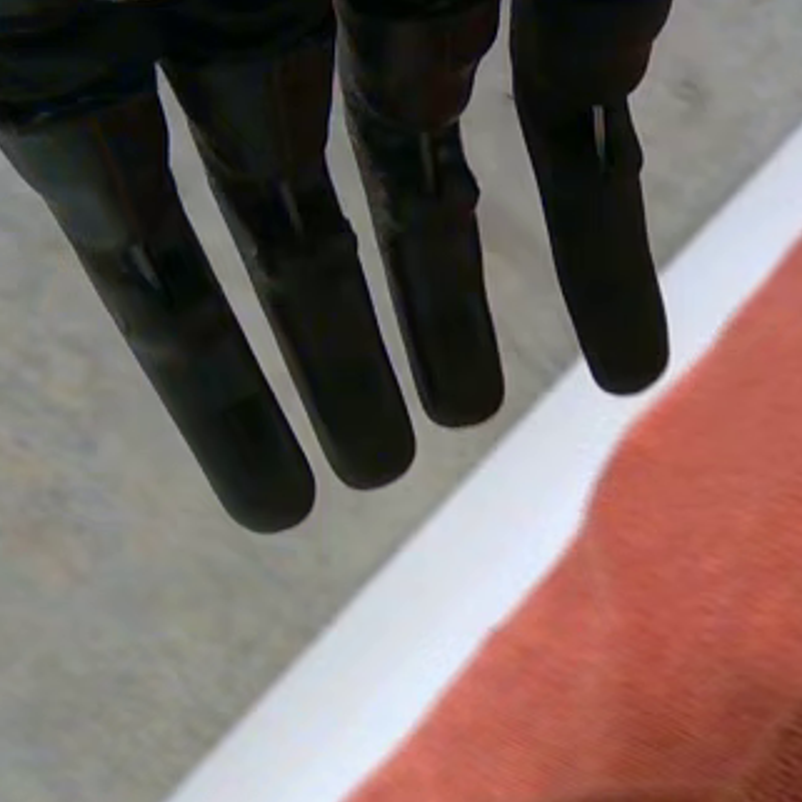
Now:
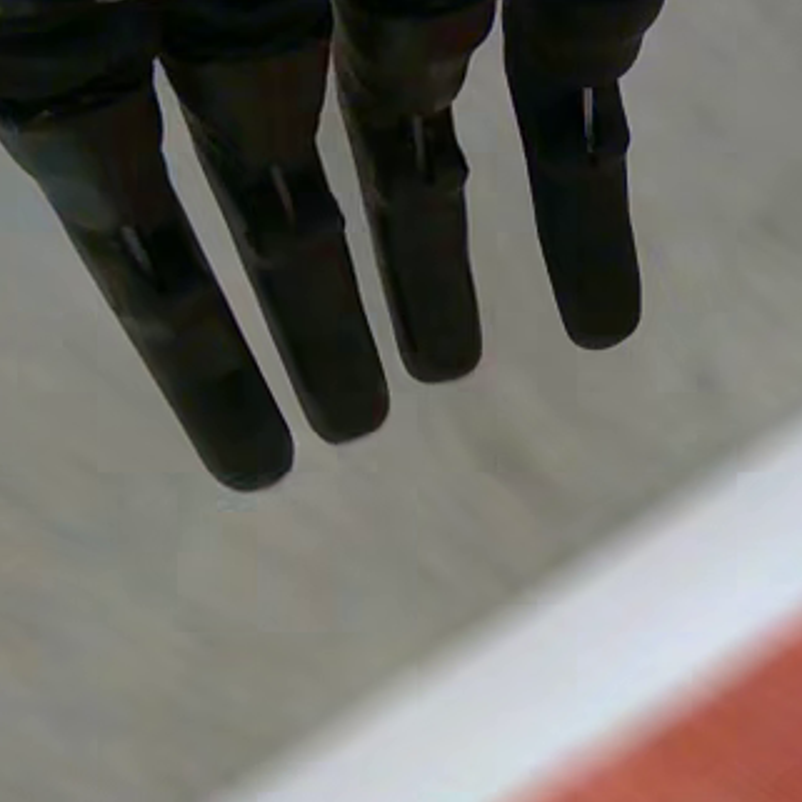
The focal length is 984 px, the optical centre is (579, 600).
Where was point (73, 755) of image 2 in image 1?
[147, 641]
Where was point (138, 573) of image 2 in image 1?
[154, 444]
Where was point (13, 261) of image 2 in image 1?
out of view
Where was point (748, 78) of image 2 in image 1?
out of view
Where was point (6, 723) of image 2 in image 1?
[72, 623]
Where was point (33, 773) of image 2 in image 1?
[114, 666]
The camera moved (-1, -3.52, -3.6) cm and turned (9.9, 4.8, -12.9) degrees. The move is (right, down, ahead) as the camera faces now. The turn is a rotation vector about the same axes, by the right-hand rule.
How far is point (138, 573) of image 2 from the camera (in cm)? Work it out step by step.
In image 1: (154, 444)
Lens distortion: small
With the camera's turn undone = (154, 444) rotated by (-9.9, -4.8, 12.9) degrees = (91, 510)
Shift in y = 510 − 573 = -63 px
Pixels from centre = 510 − 600 = -90 px
Depth = (focal length × move down − pixels from centre × move ahead) ÷ shift = (984 × (-3.52) − (-90) × (-3.6)) ÷ (-63) = (-3463.68 − 324) ÷ (-63) = -3787.68 ÷ (-63) = 60.1 cm
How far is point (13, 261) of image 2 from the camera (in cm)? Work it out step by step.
In image 1: out of view, so can't triangulate
Estimated depth ≈ 52.6 cm
